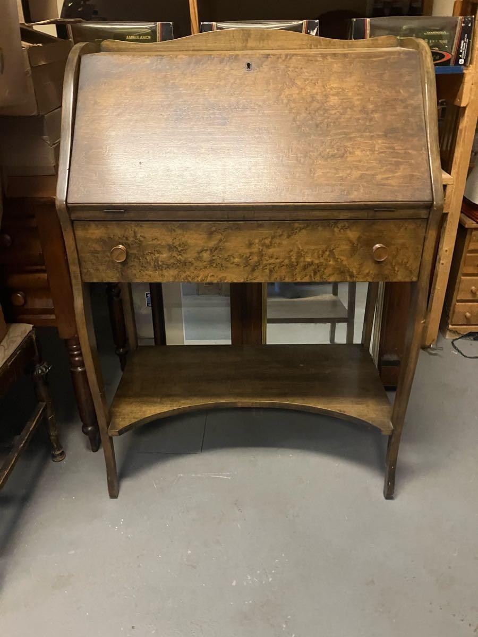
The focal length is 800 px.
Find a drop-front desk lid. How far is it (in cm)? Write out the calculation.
Location: (250, 128)
Endpoints: (74, 128), (424, 126)
Size in the image = √((424 - 74)² + (128 - 126)²) = 350 px
Real size ≈ 70.0 cm
Distance from the camera = focal length × real size / size in the image = 800 × 70.0 / 350 = 160.0 cm
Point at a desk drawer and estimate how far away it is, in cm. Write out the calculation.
Location: (249, 249)
Endpoints: (79, 249), (420, 249)
Size in the image = 420 - 79 = 341 px
Real size ≈ 69.0 cm
Distance from the camera = focal length × real size / size in the image = 800 × 69.0 / 341 = 161.9 cm
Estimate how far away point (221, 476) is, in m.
1.992
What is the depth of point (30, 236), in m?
1.836
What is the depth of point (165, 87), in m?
1.628
